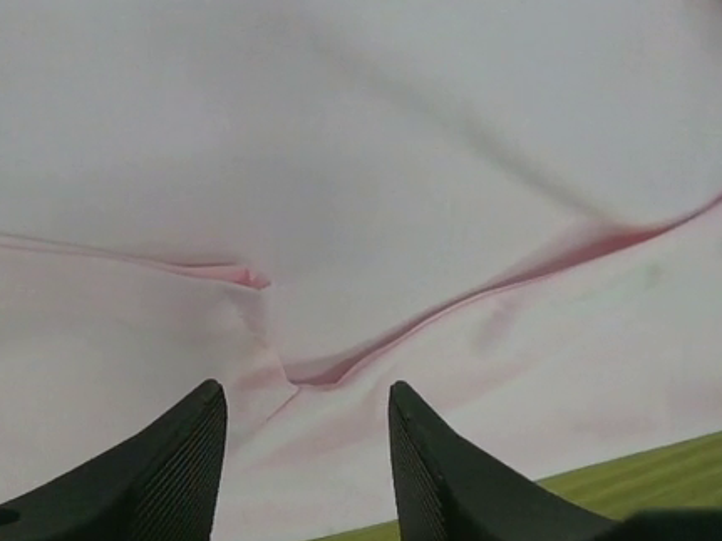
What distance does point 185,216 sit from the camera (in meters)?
0.20

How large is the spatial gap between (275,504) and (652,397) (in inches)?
6.18

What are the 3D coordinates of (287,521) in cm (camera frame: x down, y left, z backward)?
(9.0, 2.7, -23.0)

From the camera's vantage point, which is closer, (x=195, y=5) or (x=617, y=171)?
(x=195, y=5)

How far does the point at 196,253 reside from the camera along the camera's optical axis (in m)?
0.20

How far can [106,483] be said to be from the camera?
8.5cm

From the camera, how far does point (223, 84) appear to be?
0.19 metres

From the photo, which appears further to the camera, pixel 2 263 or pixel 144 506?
pixel 2 263

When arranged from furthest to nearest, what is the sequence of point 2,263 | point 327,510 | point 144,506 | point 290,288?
point 327,510, point 290,288, point 2,263, point 144,506

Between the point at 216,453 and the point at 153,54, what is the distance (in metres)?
0.11

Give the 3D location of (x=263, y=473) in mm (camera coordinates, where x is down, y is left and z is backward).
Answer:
(70, 34, -222)

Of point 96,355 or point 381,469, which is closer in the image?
point 96,355

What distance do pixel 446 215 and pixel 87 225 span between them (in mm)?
113

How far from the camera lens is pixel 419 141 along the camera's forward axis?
0.21m

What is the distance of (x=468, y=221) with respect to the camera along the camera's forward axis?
224 millimetres

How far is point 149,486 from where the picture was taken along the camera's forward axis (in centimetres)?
8.7

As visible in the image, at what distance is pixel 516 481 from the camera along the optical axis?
0.09 metres

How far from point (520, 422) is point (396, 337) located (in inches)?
2.54

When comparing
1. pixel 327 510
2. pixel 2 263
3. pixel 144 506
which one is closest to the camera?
pixel 144 506

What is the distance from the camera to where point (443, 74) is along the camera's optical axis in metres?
0.21

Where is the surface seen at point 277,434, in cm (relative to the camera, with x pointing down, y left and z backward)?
(5.6, 2.9, -22.0)

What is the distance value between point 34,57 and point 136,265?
6.2 cm

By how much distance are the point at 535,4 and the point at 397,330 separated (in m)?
0.11
